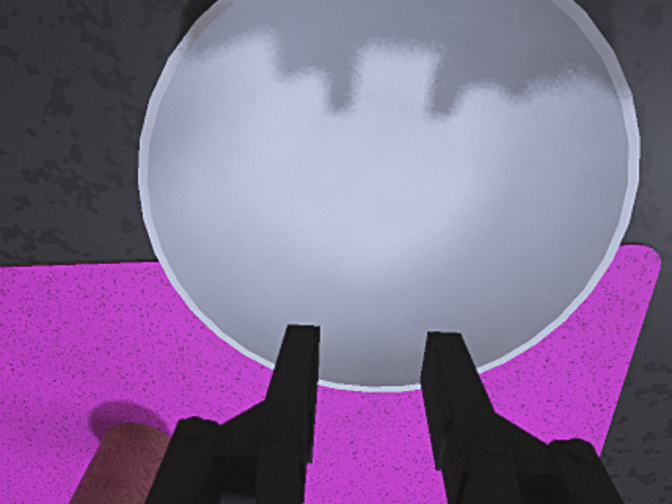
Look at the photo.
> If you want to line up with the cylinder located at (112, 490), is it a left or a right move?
left
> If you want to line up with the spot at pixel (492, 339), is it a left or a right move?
right
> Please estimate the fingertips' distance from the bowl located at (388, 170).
9.5 cm
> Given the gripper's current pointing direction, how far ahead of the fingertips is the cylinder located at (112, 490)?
6.4 cm
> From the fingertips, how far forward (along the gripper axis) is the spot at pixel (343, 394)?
10.4 cm
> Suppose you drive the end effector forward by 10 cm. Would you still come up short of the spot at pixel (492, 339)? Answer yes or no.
no
